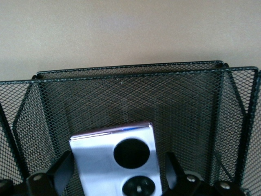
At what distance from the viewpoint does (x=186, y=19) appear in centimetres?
18.6

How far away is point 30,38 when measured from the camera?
7.76 inches

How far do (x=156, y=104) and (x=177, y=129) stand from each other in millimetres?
49

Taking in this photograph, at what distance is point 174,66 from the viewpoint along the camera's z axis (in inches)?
7.84

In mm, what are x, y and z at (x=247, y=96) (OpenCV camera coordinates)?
(114, -2, 154)

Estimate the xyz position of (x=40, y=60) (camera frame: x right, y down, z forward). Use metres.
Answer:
(-0.119, -0.050, 0.205)

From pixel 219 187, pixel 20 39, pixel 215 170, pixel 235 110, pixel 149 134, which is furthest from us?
pixel 215 170

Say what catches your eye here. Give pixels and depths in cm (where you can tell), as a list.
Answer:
- lilac-white phone [115, 163]: 13.9 cm
- black mesh basket [130, 67]

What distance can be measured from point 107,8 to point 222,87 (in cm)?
17.3

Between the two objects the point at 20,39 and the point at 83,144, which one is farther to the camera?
the point at 20,39

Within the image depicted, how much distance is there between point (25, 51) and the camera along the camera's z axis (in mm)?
202

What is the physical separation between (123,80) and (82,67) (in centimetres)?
5.7

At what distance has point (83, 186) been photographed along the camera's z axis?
14.6 cm

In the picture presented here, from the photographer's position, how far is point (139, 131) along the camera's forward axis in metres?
0.131

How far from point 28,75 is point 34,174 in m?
0.150

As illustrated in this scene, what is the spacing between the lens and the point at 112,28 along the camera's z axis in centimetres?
19.1

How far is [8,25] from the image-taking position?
193 millimetres

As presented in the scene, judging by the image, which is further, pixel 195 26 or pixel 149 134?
pixel 195 26
